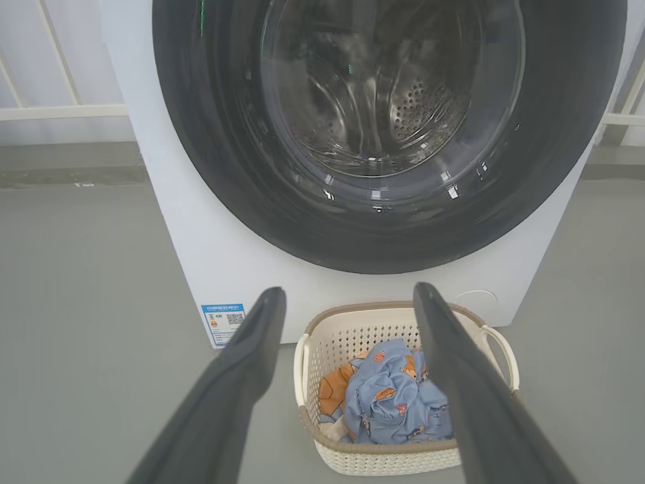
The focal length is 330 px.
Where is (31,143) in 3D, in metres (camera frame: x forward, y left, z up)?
(1.321, 1.093, 0.372)

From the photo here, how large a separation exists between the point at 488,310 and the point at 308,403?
14.58 inches

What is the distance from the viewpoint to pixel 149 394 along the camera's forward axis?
22.24 inches

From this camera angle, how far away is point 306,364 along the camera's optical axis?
1.529 ft

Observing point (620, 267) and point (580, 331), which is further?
point (620, 267)

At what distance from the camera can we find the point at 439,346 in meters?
0.080

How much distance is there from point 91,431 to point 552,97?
76.4cm

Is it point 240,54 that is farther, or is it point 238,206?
point 238,206

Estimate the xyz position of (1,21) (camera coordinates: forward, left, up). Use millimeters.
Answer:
(1013, 961, 662)

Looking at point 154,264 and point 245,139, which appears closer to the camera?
point 245,139

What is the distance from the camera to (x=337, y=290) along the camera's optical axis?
54.0cm

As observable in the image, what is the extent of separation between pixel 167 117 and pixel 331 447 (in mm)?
403

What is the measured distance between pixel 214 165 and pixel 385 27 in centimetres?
25.1

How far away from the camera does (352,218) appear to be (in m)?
0.435

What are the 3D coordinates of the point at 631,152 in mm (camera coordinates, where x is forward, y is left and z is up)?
(1245, -1305, 378)

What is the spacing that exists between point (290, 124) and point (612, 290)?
0.819m

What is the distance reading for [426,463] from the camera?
40.6 cm

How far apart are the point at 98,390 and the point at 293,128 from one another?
0.531 meters

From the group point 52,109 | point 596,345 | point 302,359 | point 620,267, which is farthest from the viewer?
point 52,109

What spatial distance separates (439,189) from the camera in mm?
438

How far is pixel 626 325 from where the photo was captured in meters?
0.626

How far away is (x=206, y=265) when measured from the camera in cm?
49.9

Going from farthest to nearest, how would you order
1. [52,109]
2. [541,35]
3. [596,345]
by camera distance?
[52,109] > [596,345] > [541,35]
